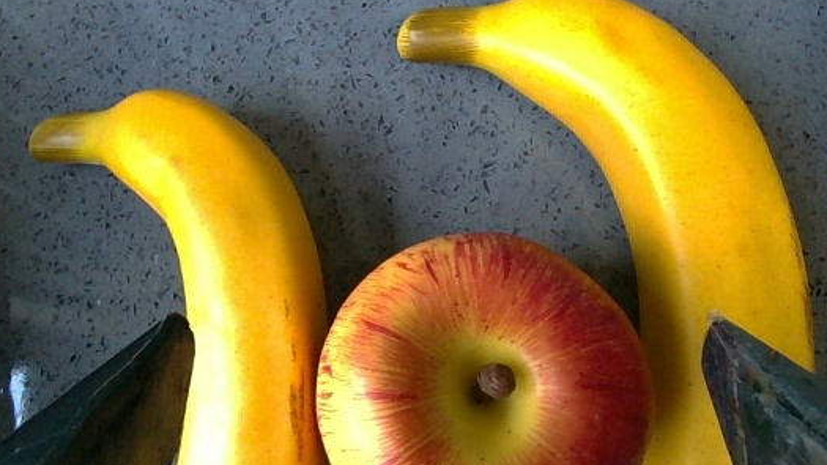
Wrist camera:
Input: What two moves in the plane at right angles to the fingers would put the TCP in line with the red apple, in centimeters? Reply in plain English.
Output: 1.0 cm to the right and 2.2 cm down to line up with the red apple.
Input: What's the approach distance from the fingertips to the red apple, in centimeters? Reply in plain English.
Output: About 0.8 cm.
Input: Report fingertip-to-banana @ (674,139) range. Give it in centimeters. Reply in plain English.
Output: Close to 9.8 cm.
